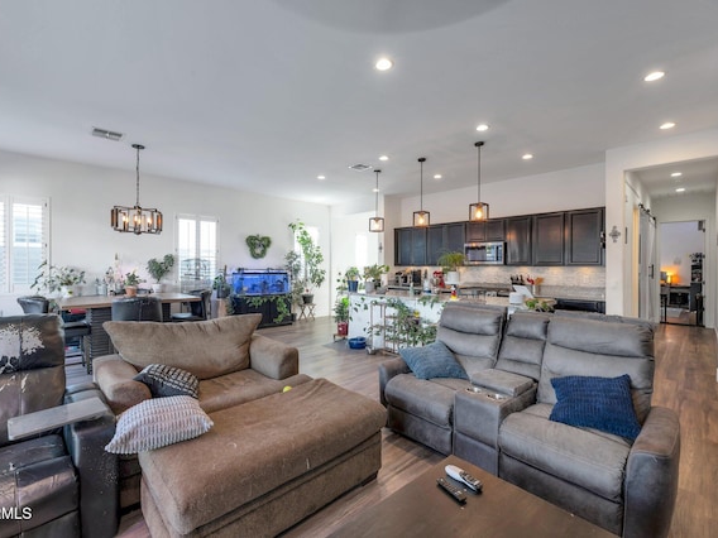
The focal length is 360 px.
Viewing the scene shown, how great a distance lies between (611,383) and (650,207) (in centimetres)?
817

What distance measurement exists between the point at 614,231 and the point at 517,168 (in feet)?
6.24

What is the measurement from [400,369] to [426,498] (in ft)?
5.06

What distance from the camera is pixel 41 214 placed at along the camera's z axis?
5435 mm

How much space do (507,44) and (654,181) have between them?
5834 millimetres

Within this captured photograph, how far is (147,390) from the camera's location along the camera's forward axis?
2218 mm

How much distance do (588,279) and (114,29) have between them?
279 inches

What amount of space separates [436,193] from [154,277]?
6069 mm

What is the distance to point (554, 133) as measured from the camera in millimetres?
4545

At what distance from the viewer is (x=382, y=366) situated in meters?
3.05

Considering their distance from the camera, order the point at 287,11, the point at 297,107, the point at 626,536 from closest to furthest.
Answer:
1. the point at 626,536
2. the point at 287,11
3. the point at 297,107

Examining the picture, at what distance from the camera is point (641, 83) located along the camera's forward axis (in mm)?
3310

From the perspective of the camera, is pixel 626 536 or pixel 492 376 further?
pixel 492 376

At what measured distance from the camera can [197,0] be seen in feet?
7.16

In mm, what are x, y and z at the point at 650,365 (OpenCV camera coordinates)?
(1826, 608, 2329)

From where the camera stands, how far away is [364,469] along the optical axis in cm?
223

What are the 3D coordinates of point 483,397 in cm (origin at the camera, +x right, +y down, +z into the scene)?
(81, 84, 239)

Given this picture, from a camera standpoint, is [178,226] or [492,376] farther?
[178,226]

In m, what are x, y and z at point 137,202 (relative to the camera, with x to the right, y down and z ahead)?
(-3.89, -1.16, 6.10)

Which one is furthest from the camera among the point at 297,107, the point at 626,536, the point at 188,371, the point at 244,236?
the point at 244,236

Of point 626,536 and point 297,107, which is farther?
point 297,107

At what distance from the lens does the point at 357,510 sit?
6.76 ft

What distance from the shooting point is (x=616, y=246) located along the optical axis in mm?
5051
